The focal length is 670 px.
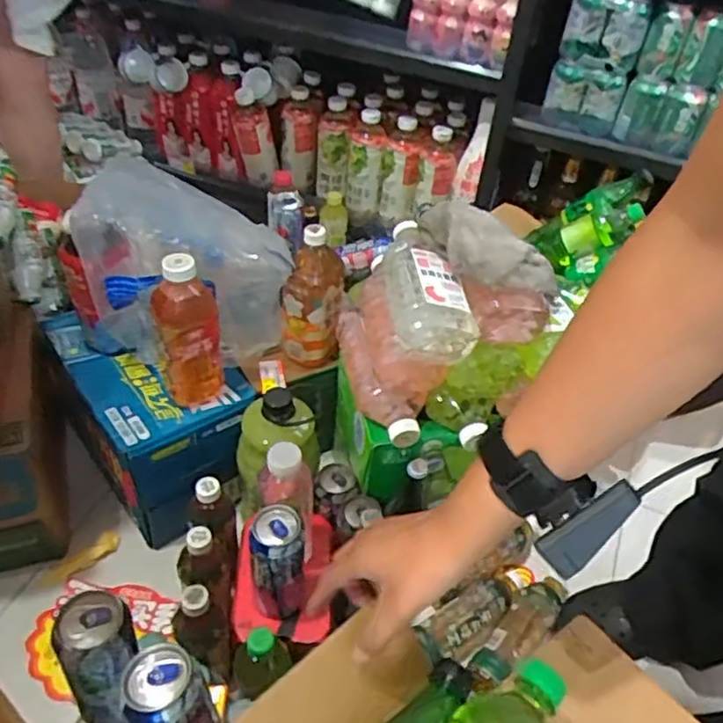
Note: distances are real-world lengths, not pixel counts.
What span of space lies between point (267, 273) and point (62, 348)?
361 mm

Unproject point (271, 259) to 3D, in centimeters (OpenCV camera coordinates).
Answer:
(-11.8, -13.5, 87.8)

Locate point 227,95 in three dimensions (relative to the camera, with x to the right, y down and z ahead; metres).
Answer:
(-0.284, -0.563, 1.416)

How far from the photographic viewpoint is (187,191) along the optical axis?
891mm

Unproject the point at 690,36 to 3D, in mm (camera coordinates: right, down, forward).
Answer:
(520, -515, 1058)

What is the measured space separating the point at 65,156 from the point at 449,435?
1.030 meters

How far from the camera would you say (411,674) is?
50.0 centimetres

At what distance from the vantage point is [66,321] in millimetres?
1027

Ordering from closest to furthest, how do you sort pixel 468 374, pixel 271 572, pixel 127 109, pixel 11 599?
1. pixel 271 572
2. pixel 468 374
3. pixel 11 599
4. pixel 127 109

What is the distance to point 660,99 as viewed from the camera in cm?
113.0

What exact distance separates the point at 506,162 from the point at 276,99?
521mm

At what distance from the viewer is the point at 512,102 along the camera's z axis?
1.233m

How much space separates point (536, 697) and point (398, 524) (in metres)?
0.140

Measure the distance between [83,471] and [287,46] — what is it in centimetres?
101.9

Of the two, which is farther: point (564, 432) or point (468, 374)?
point (468, 374)

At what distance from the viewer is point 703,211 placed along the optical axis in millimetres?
315

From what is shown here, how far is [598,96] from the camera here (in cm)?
116.4

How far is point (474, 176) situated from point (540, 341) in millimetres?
607

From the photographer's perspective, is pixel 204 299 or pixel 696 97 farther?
pixel 696 97

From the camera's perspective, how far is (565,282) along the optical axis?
3.374ft

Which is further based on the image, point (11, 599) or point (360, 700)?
point (11, 599)

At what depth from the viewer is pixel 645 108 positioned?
3.765 ft

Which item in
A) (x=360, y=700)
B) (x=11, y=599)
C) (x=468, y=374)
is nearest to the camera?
(x=360, y=700)
